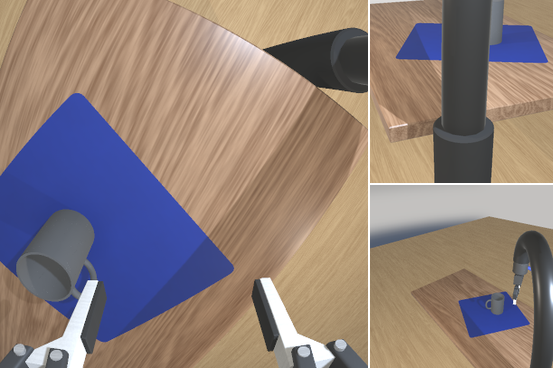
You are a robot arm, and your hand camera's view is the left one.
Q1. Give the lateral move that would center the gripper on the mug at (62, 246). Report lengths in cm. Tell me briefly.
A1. 13.8cm to the left, roughly.

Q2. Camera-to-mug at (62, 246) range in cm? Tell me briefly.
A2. Close to 30.9cm.

